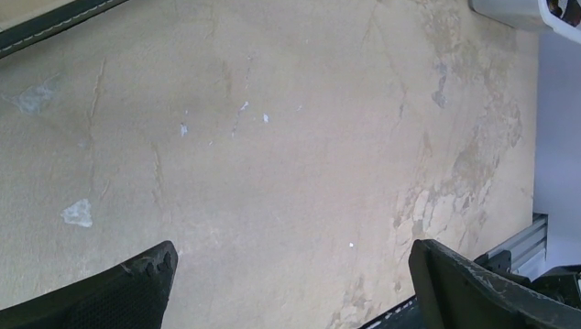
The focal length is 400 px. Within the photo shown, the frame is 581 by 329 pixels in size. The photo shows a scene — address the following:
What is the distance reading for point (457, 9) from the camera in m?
0.51

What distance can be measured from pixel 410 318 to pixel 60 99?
43.4 centimetres

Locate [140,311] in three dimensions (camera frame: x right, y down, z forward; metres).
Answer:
(-0.045, 0.044, 0.120)

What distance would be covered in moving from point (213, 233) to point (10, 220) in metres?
0.12

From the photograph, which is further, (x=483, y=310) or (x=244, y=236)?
(x=244, y=236)

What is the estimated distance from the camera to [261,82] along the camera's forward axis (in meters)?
0.32

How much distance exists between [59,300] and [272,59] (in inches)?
10.47

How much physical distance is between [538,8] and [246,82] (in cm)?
35.6

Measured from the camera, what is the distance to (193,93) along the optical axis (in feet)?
0.94

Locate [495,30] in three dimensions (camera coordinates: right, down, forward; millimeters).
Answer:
(311, -203, 581)

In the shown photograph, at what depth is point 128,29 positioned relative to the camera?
10.17 inches

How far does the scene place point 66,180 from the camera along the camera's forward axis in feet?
0.79

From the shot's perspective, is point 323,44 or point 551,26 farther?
point 551,26

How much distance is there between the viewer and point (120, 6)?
0.26 metres

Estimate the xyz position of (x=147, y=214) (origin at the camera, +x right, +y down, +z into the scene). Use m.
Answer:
(-0.096, 0.034, 0.271)

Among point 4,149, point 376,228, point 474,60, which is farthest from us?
point 474,60

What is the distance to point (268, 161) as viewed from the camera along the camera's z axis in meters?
0.33

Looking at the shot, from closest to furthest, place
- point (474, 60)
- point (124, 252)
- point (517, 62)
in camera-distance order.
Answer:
1. point (124, 252)
2. point (474, 60)
3. point (517, 62)

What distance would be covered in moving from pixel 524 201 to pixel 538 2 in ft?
1.33

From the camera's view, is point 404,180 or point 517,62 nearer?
point 404,180

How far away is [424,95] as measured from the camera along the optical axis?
1.548 ft

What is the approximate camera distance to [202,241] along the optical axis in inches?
11.71
